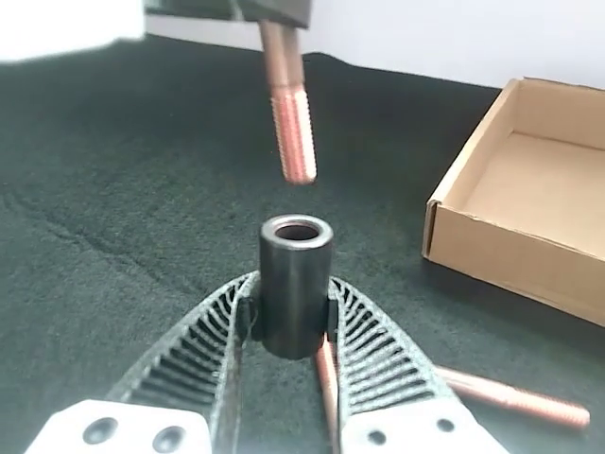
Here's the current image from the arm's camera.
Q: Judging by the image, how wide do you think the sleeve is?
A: Something like 1.8 cm.
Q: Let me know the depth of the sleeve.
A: Somewhere near 10.9 cm.
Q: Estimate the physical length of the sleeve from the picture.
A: Roughly 4.0 cm at its longest.
